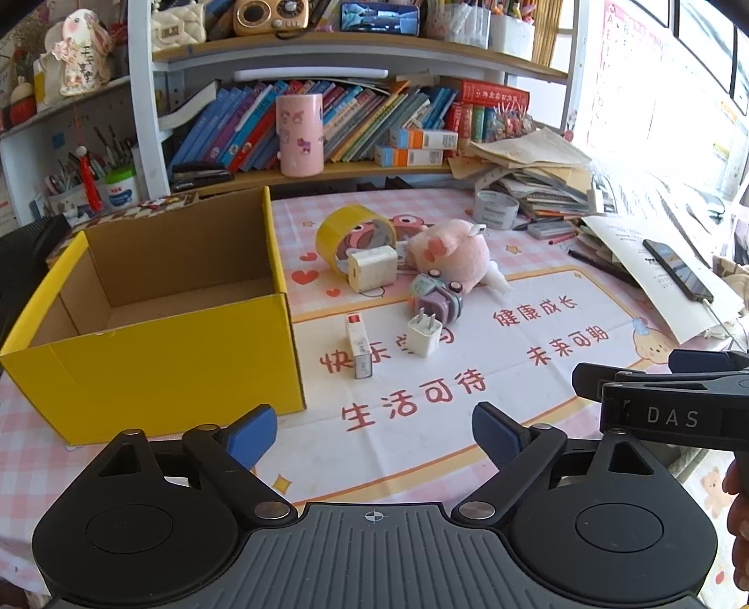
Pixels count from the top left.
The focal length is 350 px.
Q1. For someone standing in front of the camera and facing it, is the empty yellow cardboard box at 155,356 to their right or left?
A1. right

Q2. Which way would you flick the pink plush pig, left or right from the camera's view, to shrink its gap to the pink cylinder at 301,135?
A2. left

